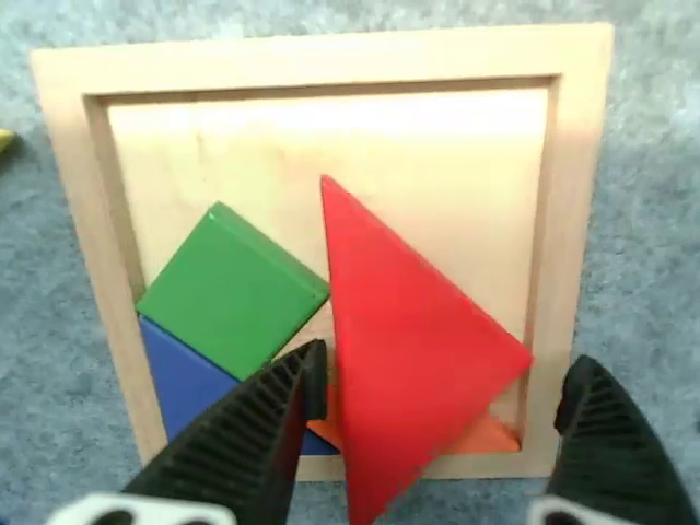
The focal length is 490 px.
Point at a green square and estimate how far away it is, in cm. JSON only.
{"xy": [232, 294], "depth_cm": 12.1}
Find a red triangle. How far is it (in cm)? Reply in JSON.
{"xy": [427, 360], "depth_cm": 11.8}
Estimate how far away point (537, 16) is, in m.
0.107
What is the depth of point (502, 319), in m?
0.131
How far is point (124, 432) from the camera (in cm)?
15.3
